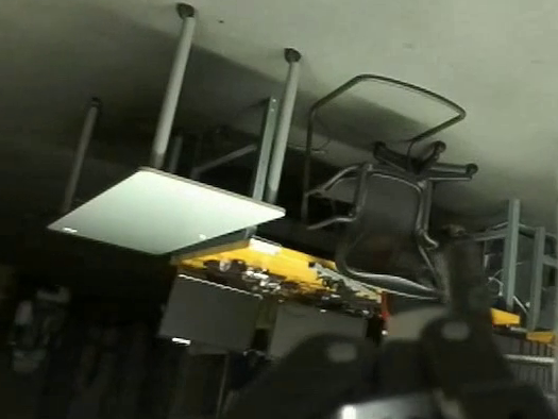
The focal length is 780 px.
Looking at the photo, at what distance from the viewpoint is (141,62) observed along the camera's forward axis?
360.2 cm

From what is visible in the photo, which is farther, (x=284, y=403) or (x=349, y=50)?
(x=349, y=50)

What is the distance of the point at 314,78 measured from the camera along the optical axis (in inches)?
135.02

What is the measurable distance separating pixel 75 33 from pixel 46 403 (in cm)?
561.1

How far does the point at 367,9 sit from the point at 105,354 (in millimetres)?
6423

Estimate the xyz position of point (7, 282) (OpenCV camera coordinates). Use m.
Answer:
(-2.598, 0.709, 8.218)

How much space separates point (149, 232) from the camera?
3.762 metres

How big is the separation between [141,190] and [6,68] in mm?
1237

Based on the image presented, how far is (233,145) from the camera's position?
4253mm

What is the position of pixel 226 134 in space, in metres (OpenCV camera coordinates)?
(-0.263, -0.397, 4.216)

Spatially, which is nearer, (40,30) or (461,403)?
(461,403)

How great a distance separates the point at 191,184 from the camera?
118.89 inches

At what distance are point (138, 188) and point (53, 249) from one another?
4.463 meters

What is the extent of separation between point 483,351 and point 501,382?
1.5 centimetres

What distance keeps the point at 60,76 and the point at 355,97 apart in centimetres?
142.9

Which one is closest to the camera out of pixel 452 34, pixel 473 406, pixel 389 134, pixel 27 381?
pixel 473 406

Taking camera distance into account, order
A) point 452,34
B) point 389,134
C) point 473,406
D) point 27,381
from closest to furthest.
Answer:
point 473,406 → point 452,34 → point 389,134 → point 27,381

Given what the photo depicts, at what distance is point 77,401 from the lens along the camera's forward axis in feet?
27.314

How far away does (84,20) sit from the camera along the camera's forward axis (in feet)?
10.974

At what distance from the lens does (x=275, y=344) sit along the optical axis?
13.089ft

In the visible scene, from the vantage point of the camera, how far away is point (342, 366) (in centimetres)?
11.7

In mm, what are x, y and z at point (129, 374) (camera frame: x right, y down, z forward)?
(-1494, 1692, 8407)

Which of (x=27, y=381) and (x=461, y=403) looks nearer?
(x=461, y=403)
